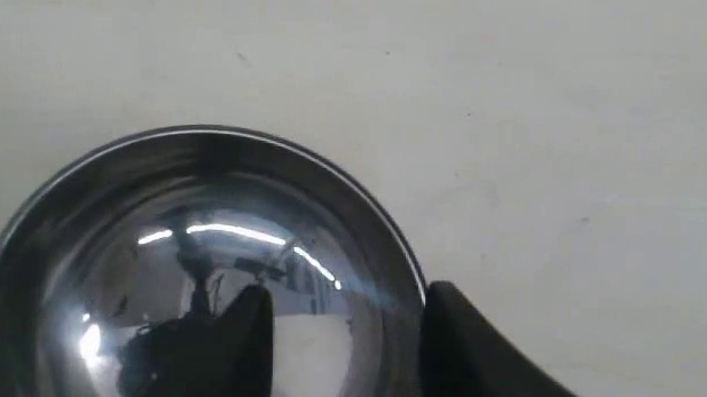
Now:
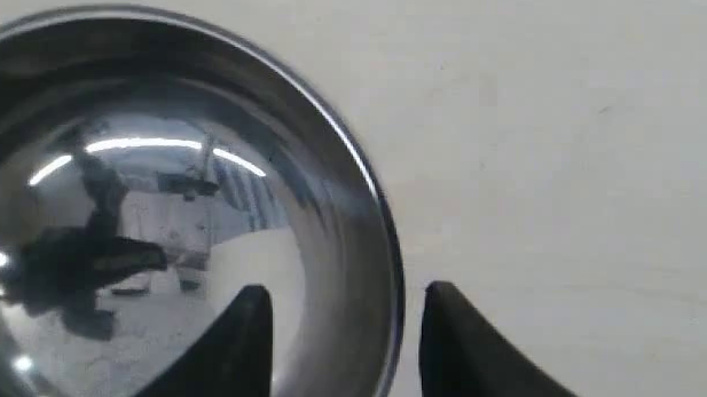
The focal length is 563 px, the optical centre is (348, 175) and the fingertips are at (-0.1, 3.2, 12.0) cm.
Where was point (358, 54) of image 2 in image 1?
[390, 153]
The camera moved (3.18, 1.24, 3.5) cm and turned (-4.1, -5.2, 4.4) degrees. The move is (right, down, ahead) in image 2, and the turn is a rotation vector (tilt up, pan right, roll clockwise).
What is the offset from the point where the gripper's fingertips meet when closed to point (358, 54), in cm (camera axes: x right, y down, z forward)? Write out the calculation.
Same point in image 1: (390, 153)
Lens distortion: small
Corrected for the turn = (390, 153) rotated by (4.1, 5.2, -4.4) degrees = (439, 107)
Disparity in x = 439 - 358 = 81 px
Pixels from centre = 439 - 348 = 91 px
Depth = (focal length * move right - pixels from centre * move ahead) / disparity = (563 * 3.18 - 91 * 3.5) / 81 = (1790.34 - 318.5) / 81 = 1471.84 / 81 = 18.2 cm
Right of the camera = (x - centre x) * depth / focal length = (358 - 348) * 18.2 / 563 = 0.3 cm
Down from the camera = (y - centre y) * depth / focal length = (54 - 175) * 18.2 / 563 = -3.9 cm
From the fingertips = (right, down, depth) - fingertips = (0.3, -3.9, 18.2) - (-0.1, 3.2, 12.0) = (0.4, -7.1, 6.2) cm
Would closing now pinch that exact spot? no
